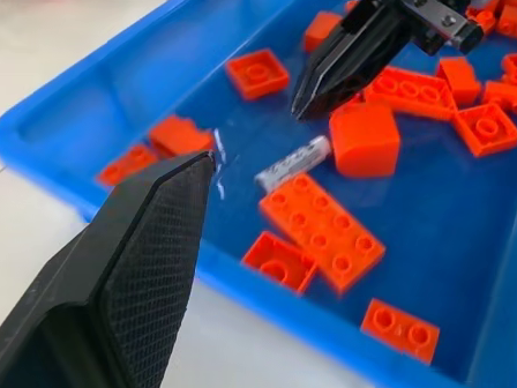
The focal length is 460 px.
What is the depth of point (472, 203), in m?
0.241
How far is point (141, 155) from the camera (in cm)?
23.8
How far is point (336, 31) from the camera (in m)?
0.236
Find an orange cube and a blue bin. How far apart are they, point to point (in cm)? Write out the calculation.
Orange cube: at (366, 136), depth ≈ 23.7 cm
Blue bin: at (465, 266), depth ≈ 21.7 cm
Difference in the image plane ≈ 7.7 cm
Depth difference = 23.7 - 21.7 = 2.0 cm
Straight-line distance = sqrt(difference in the image plane^2 + depth difference^2) = sqrt(7.7^2 + 2.0^2) = 8.0 cm
